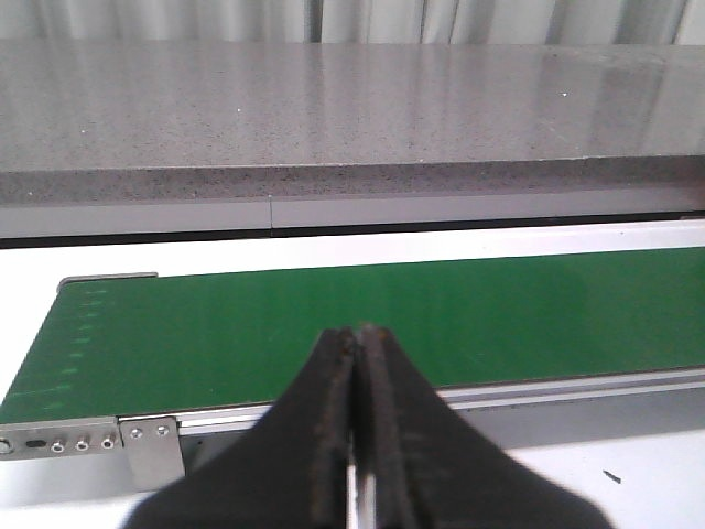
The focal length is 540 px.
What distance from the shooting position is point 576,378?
37.8 centimetres

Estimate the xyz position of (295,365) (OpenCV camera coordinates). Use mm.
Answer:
(-41, 88, 380)

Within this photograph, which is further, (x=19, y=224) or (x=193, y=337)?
(x=19, y=224)

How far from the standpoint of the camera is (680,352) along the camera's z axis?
401 millimetres

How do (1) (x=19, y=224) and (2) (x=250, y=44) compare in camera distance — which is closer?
(1) (x=19, y=224)

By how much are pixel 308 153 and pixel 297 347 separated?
29.7 cm

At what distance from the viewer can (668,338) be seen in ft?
1.353

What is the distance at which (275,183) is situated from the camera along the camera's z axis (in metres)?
0.614

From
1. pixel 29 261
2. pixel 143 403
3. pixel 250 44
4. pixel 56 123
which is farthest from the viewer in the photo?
pixel 250 44

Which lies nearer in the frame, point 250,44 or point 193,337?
point 193,337

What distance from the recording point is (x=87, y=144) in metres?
0.627

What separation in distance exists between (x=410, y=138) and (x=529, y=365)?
1.238 ft

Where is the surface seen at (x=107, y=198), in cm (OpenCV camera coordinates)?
(-27.0, -4.5, 59.7)

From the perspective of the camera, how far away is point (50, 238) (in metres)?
0.620

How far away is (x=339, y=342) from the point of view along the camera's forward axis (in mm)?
109

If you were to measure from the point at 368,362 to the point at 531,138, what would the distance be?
26.02 inches

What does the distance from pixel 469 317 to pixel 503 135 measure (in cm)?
35.9

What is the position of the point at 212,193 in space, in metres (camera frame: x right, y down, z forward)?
(-0.159, -0.052, 0.610)

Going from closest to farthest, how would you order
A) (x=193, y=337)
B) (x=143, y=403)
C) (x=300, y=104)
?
1. (x=143, y=403)
2. (x=193, y=337)
3. (x=300, y=104)

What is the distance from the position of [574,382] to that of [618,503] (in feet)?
0.281

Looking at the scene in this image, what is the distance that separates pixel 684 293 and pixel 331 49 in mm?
829

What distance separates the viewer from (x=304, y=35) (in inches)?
44.20

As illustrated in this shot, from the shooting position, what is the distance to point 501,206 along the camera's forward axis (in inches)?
26.74
